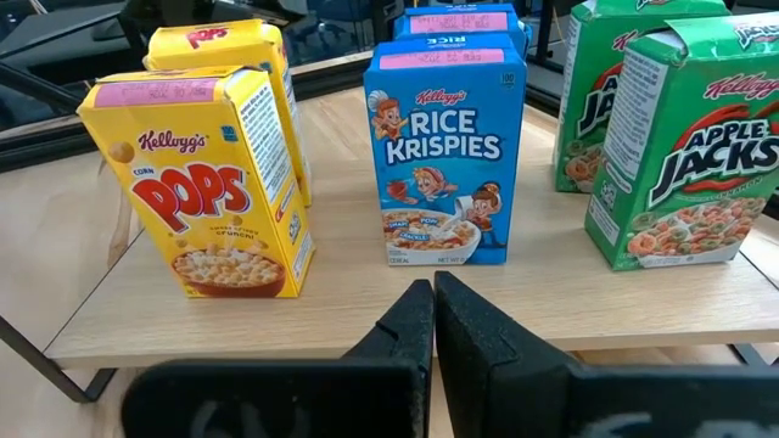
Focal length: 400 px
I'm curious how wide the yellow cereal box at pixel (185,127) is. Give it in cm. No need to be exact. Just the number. 8
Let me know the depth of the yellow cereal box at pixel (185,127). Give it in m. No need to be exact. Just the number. 0.17
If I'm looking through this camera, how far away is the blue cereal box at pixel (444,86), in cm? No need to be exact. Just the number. 17
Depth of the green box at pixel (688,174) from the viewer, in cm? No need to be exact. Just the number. 19
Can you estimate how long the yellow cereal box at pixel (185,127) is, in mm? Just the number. 125
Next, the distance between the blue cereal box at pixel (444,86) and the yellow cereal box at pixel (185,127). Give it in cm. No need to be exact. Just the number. 11
